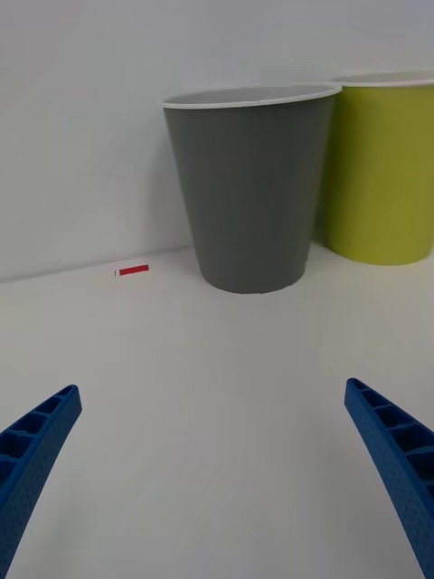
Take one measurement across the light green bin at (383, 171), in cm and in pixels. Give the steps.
True size ≈ 28.5 cm
Opposite edges: (373, 74), (373, 264)
Size in pixels = 264 - 74 = 190 px
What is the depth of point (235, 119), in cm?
33.3
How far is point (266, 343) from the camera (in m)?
0.385
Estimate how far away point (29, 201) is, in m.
0.496
